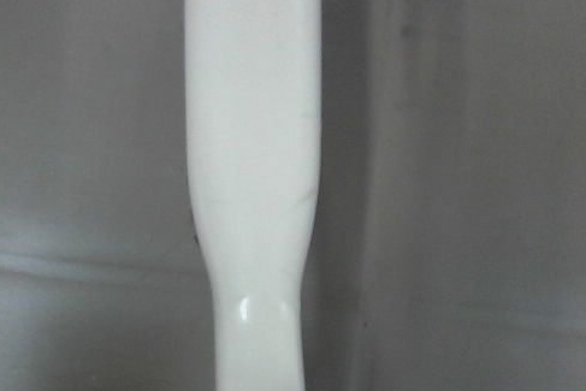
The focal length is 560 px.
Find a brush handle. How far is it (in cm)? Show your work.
Pixel: (253, 37)
Opposite edges: (201, 243), (308, 243)
Apparent size = 308 − 201 = 107 px
Physical size ≈ 2.9 cm
Distance from the camera = focal length × physical size / apparent size = 560 × 2.9 / 107 = 15.2 cm
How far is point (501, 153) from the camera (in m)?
0.306
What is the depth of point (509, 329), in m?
0.304
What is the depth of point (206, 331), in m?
0.299
